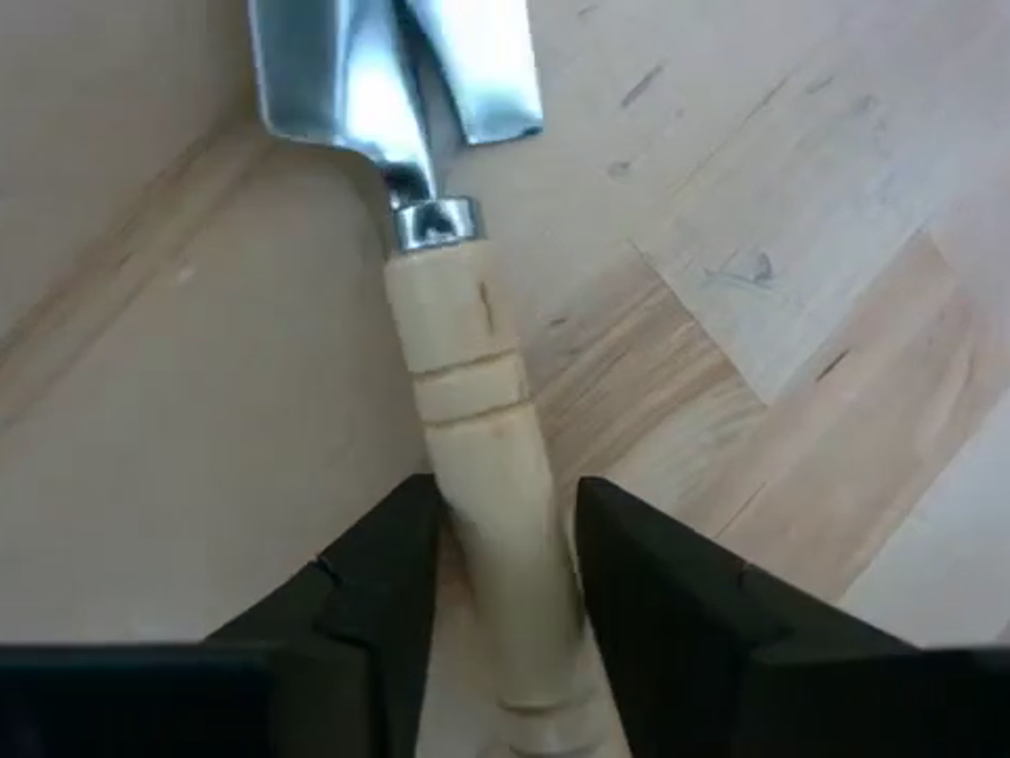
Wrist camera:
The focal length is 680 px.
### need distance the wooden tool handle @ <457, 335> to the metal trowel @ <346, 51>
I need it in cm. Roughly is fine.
4 centimetres

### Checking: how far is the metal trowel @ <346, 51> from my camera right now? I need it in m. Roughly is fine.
0.09 metres

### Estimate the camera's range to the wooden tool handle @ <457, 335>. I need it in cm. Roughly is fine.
9 centimetres

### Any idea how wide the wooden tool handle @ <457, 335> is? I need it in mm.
15 millimetres

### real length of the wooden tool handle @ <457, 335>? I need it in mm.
65 millimetres

